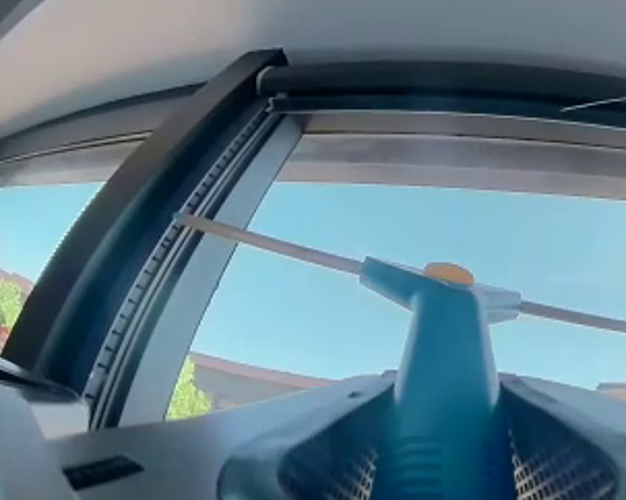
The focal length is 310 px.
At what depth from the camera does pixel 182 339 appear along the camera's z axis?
326 millimetres

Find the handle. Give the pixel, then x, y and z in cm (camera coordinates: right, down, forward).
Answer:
(439,447), at (3.0, 5.6, 7.5)

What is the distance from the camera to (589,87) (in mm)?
246

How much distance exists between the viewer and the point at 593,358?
27.3 centimetres

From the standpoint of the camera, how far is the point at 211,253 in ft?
1.176

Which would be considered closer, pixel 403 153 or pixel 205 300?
pixel 205 300

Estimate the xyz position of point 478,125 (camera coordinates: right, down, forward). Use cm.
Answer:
(22.4, -18.2, 37.6)

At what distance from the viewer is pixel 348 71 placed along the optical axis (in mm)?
383

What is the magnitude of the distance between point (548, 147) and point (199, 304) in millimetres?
516

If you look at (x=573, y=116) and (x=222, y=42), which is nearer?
(x=573, y=116)

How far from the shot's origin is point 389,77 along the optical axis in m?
0.358

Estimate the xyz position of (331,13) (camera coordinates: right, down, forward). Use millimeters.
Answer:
(0, -359, 419)

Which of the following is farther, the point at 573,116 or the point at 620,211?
the point at 620,211

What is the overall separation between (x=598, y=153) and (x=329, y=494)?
1.783 ft

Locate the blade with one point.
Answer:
(300, 253)

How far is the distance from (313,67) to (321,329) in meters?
0.366

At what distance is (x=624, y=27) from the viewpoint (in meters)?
0.219

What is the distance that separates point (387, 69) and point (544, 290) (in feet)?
1.231

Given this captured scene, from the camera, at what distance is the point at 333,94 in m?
0.392
